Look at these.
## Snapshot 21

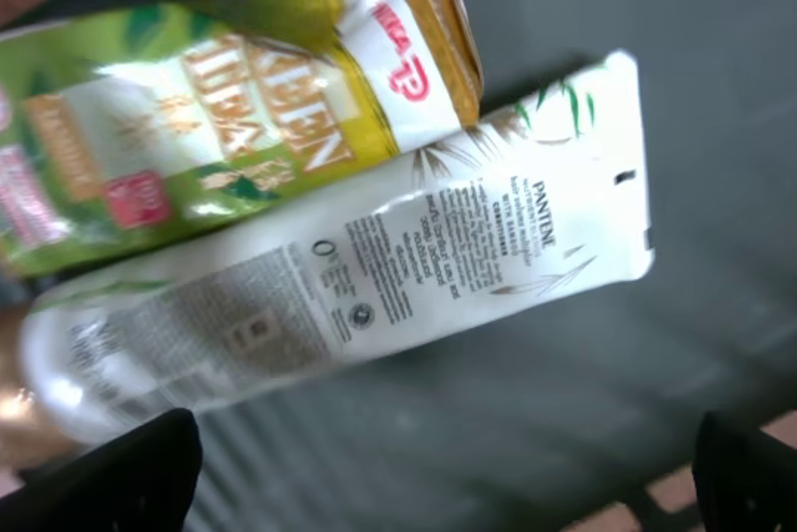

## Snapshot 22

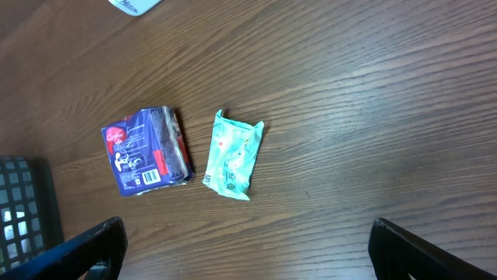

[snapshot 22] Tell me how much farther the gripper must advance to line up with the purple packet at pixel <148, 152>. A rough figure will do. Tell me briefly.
Around 263 millimeters forward.

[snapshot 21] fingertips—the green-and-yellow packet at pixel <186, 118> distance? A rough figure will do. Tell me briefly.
About 94 millimeters from the green-and-yellow packet at pixel <186, 118>.

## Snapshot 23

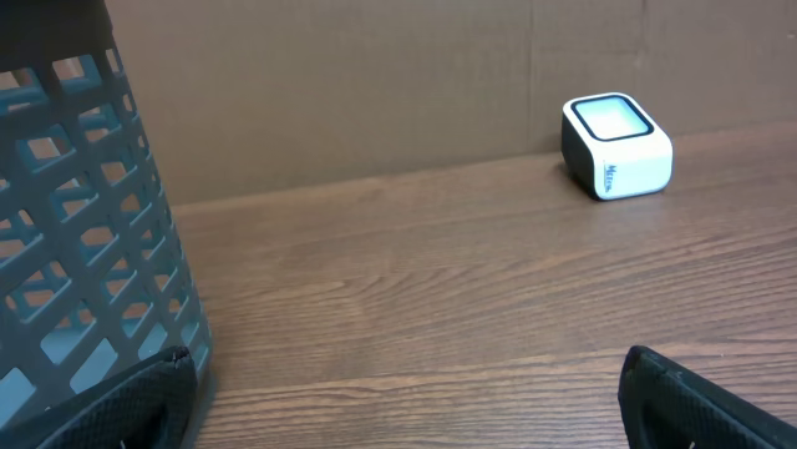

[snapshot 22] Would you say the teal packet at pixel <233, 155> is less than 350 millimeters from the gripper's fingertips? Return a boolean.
True

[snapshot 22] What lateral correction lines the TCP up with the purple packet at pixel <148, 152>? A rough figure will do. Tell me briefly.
For the purple packet at pixel <148, 152>: 148 millimeters left.

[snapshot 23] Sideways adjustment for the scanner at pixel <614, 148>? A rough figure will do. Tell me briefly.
Probably 234 millimeters right.

